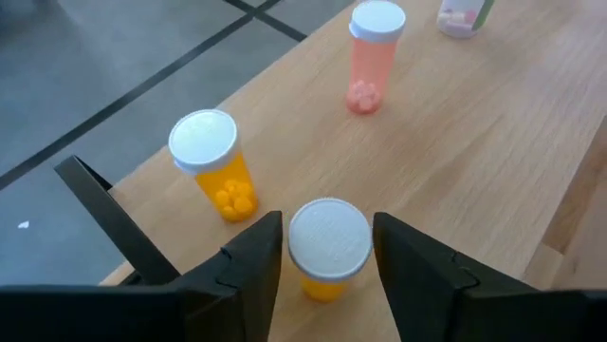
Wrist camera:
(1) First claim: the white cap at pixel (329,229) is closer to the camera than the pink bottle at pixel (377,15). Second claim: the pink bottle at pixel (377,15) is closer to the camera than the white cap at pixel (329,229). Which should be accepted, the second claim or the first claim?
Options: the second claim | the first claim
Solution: the first claim
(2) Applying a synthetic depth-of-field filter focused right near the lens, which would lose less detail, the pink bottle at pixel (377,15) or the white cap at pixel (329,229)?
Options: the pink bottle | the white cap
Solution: the white cap
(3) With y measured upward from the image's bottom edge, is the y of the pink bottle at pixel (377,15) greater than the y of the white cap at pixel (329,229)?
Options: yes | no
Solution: yes
